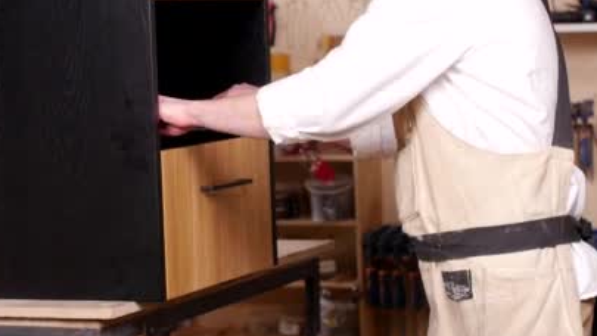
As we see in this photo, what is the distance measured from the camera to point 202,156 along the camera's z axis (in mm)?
2717

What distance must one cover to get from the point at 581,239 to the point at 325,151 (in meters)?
2.76

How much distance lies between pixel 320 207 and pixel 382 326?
0.55 metres

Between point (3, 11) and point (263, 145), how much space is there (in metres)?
0.65

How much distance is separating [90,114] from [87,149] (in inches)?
2.6

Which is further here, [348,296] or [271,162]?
[348,296]

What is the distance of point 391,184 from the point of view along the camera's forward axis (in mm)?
5433

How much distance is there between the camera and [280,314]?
18.8ft

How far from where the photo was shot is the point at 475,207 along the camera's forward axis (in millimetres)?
2460

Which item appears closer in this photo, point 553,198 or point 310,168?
point 553,198

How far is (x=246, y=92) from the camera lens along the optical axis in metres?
2.75

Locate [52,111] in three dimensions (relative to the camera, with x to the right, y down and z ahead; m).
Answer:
(-0.46, -0.11, 2.60)

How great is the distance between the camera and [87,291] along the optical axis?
262cm

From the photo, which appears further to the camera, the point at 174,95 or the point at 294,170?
the point at 294,170

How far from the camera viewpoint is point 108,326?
262 cm

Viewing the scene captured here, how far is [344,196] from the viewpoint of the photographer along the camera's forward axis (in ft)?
17.3

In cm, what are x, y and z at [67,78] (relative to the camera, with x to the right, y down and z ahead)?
(-43, -16, 258)

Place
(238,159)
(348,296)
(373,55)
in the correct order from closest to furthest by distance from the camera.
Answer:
(373,55) → (238,159) → (348,296)

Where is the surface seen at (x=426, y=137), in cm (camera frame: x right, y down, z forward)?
(23, -5, 248)

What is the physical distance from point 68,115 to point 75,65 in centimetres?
9

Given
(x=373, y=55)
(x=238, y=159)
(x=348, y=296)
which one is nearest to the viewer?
(x=373, y=55)

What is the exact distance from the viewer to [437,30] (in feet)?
7.72

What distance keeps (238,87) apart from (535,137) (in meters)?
0.65
